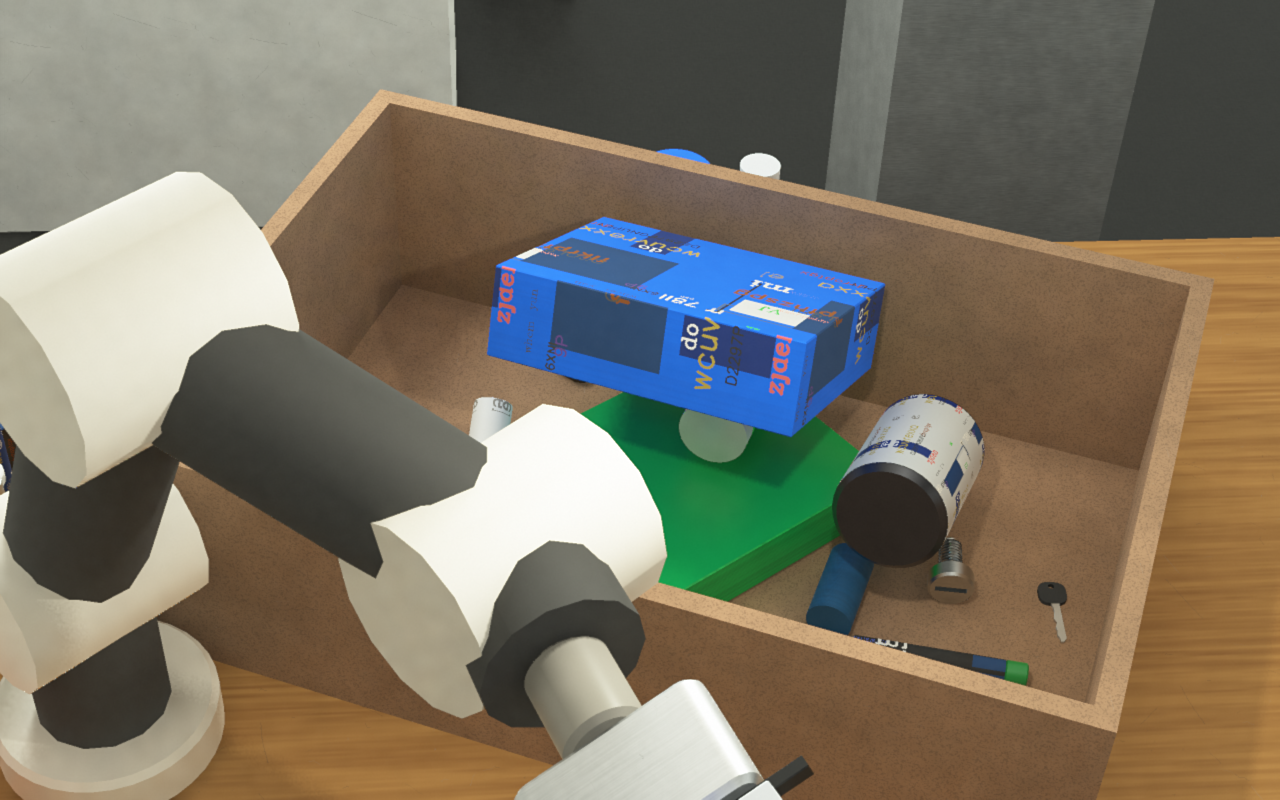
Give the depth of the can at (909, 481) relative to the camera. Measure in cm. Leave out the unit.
118

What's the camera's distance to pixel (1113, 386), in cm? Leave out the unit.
133

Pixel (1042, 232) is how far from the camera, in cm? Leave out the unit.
249

